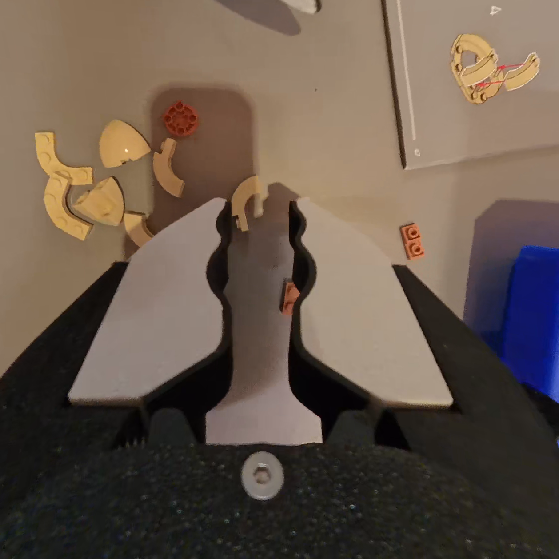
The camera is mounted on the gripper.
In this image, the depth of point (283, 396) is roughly 194 mm.
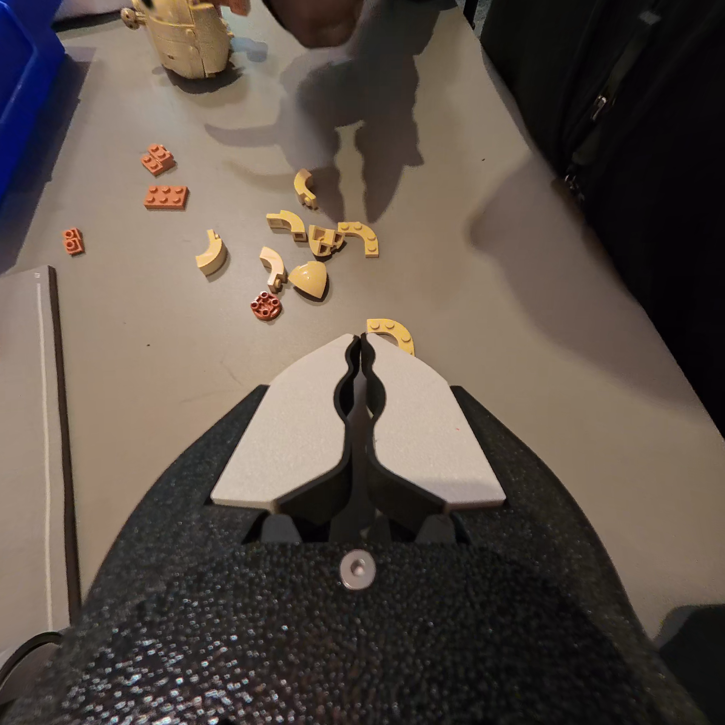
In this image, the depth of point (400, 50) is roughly 249 mm.
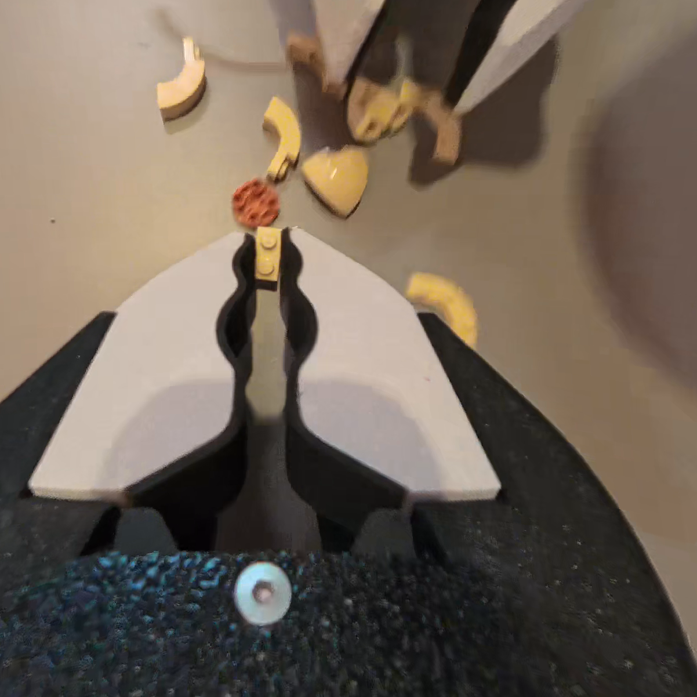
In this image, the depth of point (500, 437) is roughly 78 mm.
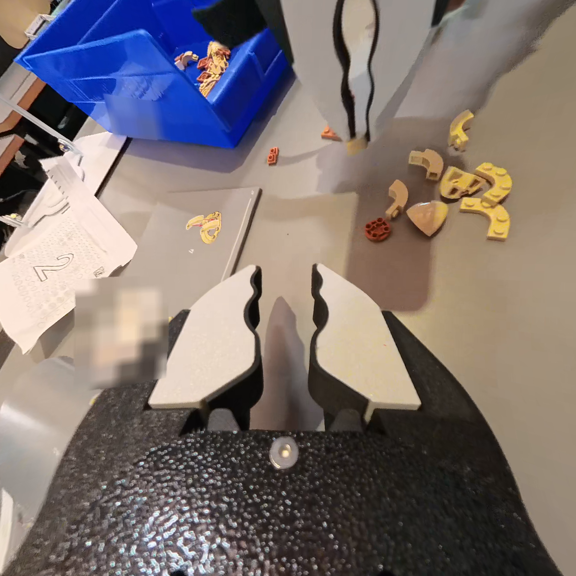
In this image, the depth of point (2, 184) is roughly 1143 mm.
